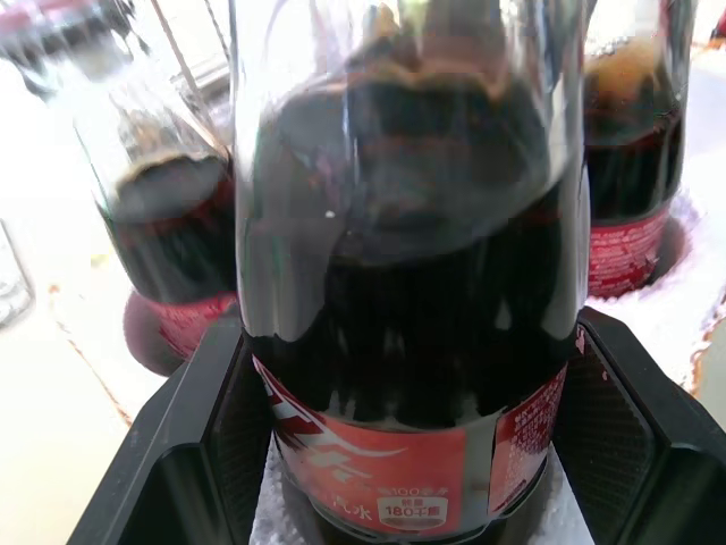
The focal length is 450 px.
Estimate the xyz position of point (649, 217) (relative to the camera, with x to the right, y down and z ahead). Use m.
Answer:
(0.084, -0.017, 0.130)

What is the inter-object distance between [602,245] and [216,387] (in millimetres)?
119

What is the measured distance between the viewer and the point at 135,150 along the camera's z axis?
120 millimetres

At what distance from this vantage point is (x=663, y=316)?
125mm

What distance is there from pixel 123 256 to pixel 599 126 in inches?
5.63

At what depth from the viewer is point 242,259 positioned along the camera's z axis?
64 millimetres

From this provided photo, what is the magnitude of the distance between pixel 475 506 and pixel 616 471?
0.021 m

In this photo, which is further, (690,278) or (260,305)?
(690,278)

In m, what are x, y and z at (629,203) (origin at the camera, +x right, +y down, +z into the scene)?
(0.076, -0.020, 0.126)

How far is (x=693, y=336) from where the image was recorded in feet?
0.385

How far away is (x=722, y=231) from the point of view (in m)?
0.142

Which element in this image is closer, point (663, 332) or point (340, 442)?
point (340, 442)

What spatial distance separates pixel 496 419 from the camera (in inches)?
2.37

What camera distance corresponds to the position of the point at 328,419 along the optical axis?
62mm

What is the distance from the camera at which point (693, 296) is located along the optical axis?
0.128 meters
